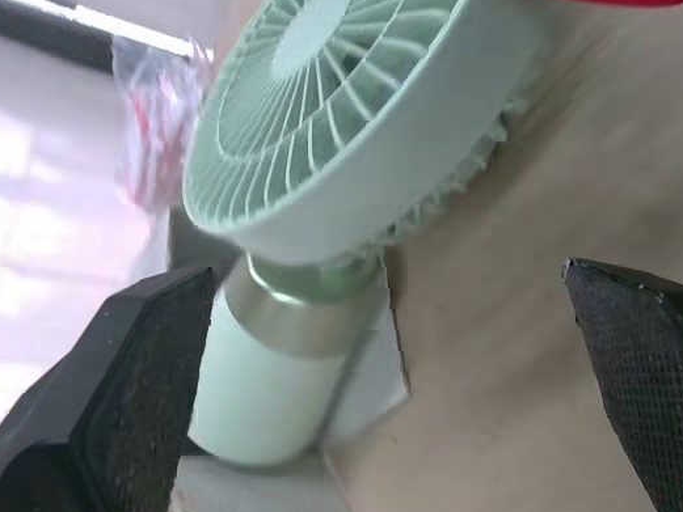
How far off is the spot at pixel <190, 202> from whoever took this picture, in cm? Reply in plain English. Relative to the camera, the spot at pixel <190, 202> sits at a depth of 18.1 centimetres.
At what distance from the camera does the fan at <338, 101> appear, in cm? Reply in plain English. The fan at <338, 101> lies at roughly 12.9 centimetres from the camera.
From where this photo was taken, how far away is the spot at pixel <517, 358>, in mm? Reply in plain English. The distance between the lens and the spot at pixel <517, 358> is 170 millimetres.
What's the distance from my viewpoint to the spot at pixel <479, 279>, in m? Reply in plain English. The spot at pixel <479, 279> lies at roughly 0.194 metres from the camera.
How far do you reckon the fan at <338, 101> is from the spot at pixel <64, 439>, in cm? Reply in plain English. A string stretched from the fan at <338, 101> to the spot at pixel <64, 439> would measure 9.9 centimetres.
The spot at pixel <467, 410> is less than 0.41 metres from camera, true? yes
